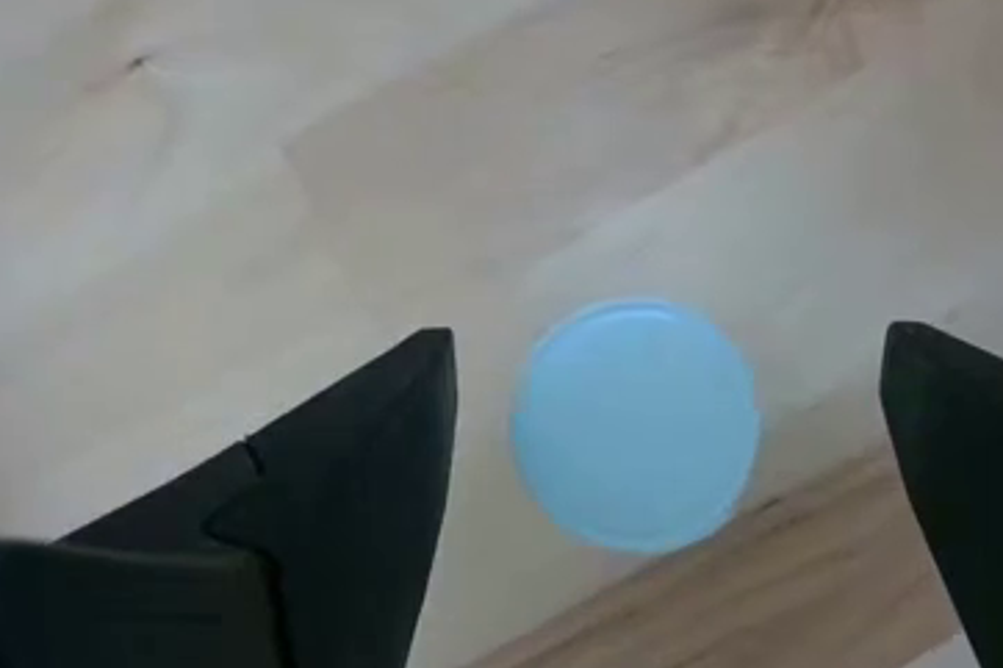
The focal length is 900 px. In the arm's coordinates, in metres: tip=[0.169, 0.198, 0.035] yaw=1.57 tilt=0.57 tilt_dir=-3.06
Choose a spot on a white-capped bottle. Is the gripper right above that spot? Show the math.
White-capped bottle: at (635, 428)
Spot straight below the gripper: (668, 367)
Gap right in the picture ≈ -0.004 m
Gap up in the picture ≈ -0.007 m
Picture right, in the arm's axes = (cos(yaw), sin(yaw)) = (cos(1.57), sin(1.57)) = (0.001, 1.000)
Picture up, in the arm's axes = (-sin(yaw), cos(yaw)) = (-1.000, 0.001)
Move = gap right × picture right + gap up × picture up = -0.004 × (0.001, 1.000) + (-0.007) × (-1.000, 0.001) = (0.007, -0.004) m
Target = tip + move = (0.169, 0.198) + (0.007, -0.004) = (0.176, 0.194) m
Length of the move = √(0.007² + (-0.004)²) = 0.008 m
Lined up (within 0.02 m)? 0.008 < 0.02, so yes
